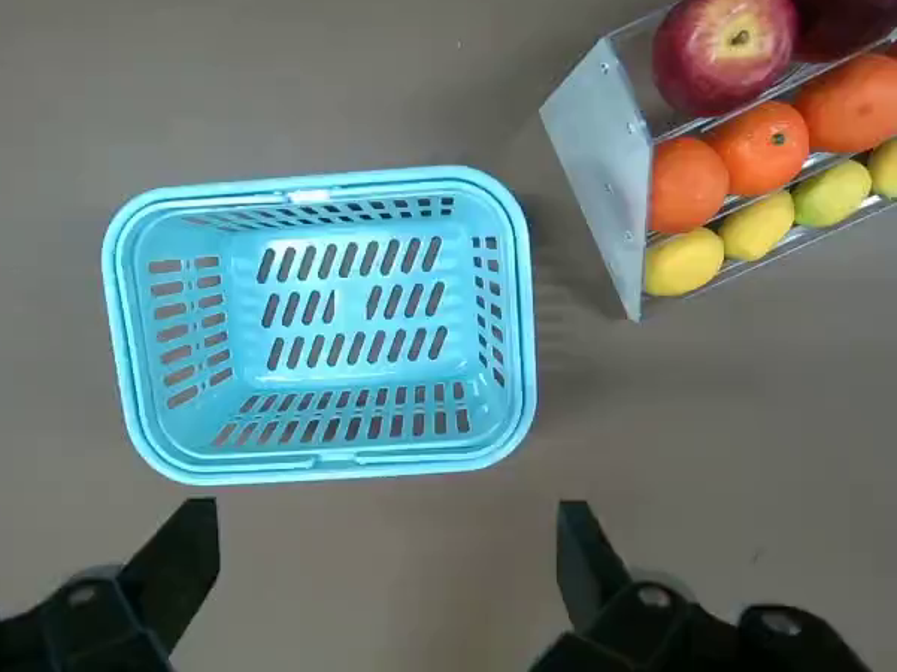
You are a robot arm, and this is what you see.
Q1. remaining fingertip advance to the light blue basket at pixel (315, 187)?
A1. 0.285 meters

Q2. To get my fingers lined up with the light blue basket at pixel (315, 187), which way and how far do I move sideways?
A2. left 0.075 meters

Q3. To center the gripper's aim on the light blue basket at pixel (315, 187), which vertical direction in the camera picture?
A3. up

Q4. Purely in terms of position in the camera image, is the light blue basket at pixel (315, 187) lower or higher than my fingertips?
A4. higher

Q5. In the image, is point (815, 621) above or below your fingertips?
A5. below

